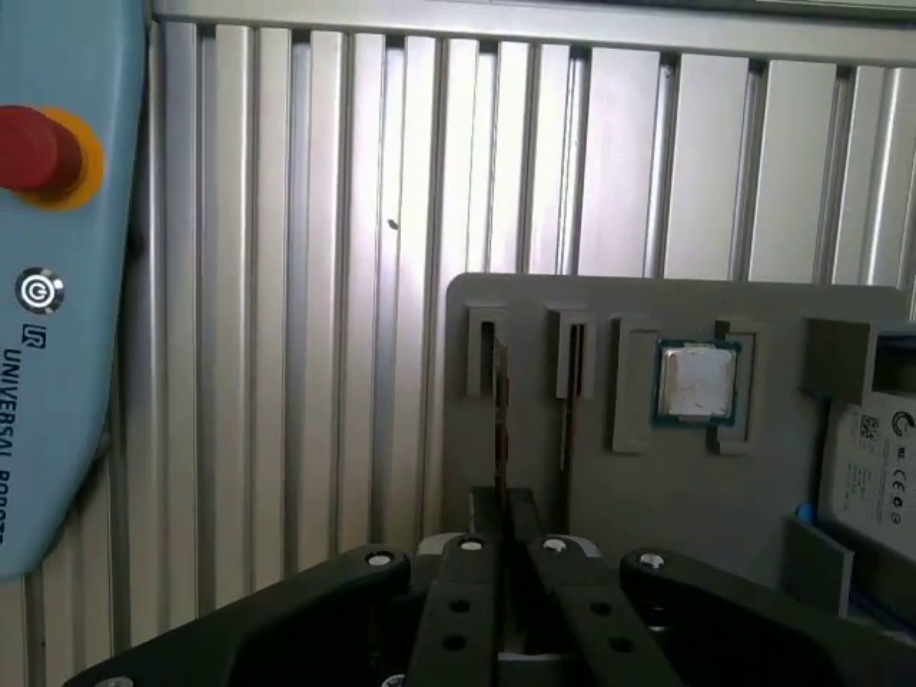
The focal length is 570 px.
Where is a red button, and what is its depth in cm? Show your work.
Location: (39, 153)
Edges: (41, 112), (41, 191)
Apparent size = 191 − 112 = 79 px
True size ≈ 2.6 cm
Distance from the camera = focal length × true size / apparent size = 570 × 2.6 / 79 = 18.8 cm
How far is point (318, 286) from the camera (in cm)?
24.9
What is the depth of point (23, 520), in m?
0.224
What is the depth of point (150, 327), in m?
0.248
